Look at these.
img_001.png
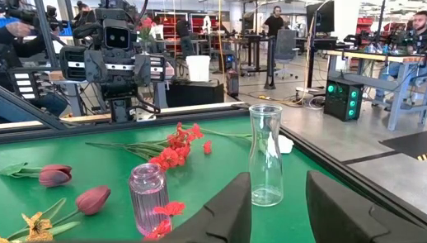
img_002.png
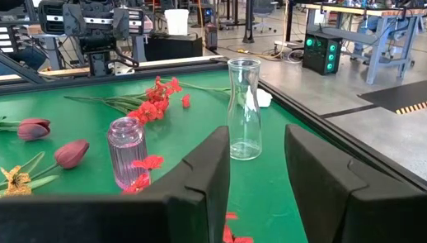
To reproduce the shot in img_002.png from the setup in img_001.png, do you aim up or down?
Down
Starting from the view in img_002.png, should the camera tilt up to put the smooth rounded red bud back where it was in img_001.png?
Yes
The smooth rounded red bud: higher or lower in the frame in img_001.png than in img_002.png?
Lower
